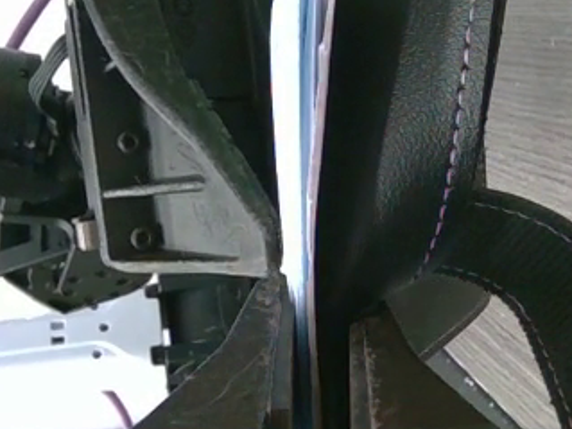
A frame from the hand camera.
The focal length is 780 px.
is point [458, 146] closer than 200 millimeters to the camera
Format: JSON
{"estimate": true}

Depth of point [528, 315] from the viewer (millimeters)? Format: JSON
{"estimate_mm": 122}

what depth is point [382, 415] at
(Unit: millimeters) Format: JSON
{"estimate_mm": 82}

Check if point [228, 309] is closer to camera than point [526, 243]. Format: JSON
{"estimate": false}

Which is nearest the camera out of point [117, 72] and point [563, 255]? Format: JSON
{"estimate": "point [563, 255]"}

